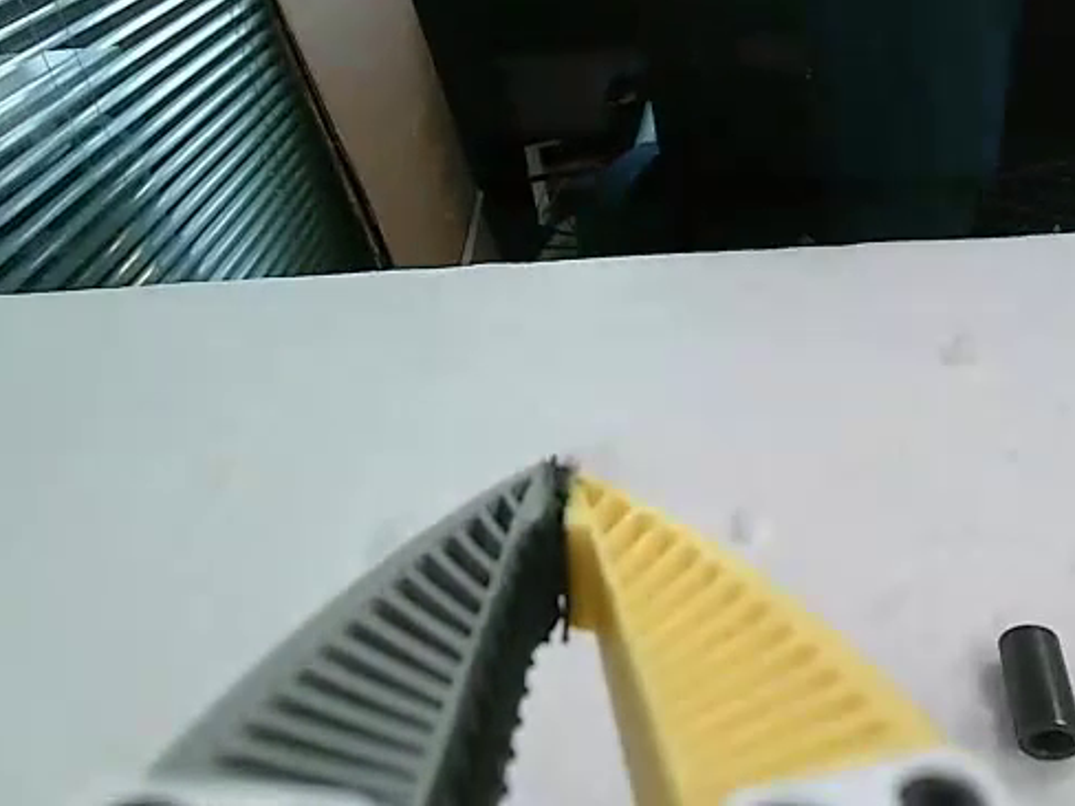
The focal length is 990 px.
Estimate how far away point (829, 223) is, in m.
0.57
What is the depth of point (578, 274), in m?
0.54
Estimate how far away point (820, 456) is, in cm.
39.8
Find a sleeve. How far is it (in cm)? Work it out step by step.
Position in the image: (1043, 690)
Endpoints: (1004, 702), (1070, 684)
Span in pixels = √((1070 − 1004)² + (702 − 684)²) = 68 px
Actual span ≈ 1.9 cm
Distance from the camera = focal length × actual span ÷ span in pixels = 990 × 1.9 ÷ 68 = 27.7 cm
